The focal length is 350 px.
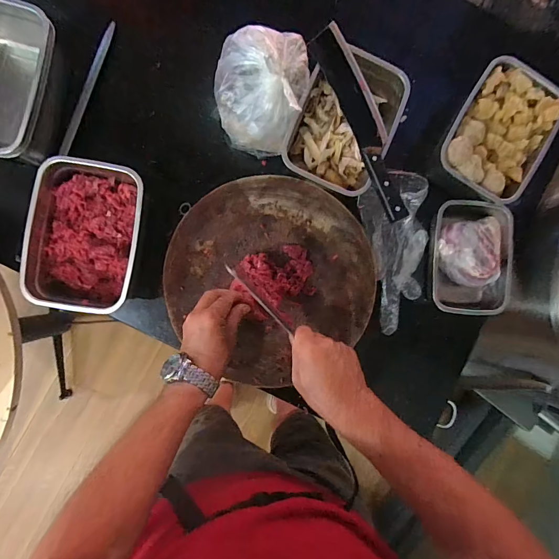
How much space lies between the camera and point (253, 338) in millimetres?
564

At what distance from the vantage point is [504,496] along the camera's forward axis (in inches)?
55.83

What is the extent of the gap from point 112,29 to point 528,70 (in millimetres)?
661

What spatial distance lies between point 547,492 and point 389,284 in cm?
130.9

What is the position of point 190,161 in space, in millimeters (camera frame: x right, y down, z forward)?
(-153, -202, 605)

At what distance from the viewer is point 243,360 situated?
56.6 centimetres

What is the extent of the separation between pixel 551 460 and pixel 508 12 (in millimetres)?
1675

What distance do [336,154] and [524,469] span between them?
1.487 metres

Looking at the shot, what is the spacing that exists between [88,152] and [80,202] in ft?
0.319

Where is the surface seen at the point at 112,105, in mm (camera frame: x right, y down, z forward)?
(-273, -285, 577)

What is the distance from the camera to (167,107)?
0.591 meters

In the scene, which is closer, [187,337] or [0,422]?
[187,337]

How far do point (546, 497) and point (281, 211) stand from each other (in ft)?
5.058

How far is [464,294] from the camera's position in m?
0.638

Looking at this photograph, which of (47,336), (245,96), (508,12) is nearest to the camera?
(245,96)

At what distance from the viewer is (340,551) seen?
30.6 centimetres

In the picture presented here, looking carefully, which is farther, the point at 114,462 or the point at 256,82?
the point at 256,82

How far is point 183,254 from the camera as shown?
556mm

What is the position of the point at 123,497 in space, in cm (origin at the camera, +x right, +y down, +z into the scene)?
(-15.5, 21.7, 35.1)

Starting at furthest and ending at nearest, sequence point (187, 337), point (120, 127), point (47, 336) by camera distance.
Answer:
point (47, 336)
point (120, 127)
point (187, 337)

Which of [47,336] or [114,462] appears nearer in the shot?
[114,462]

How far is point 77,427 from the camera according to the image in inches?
47.33

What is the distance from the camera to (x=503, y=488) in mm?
1430
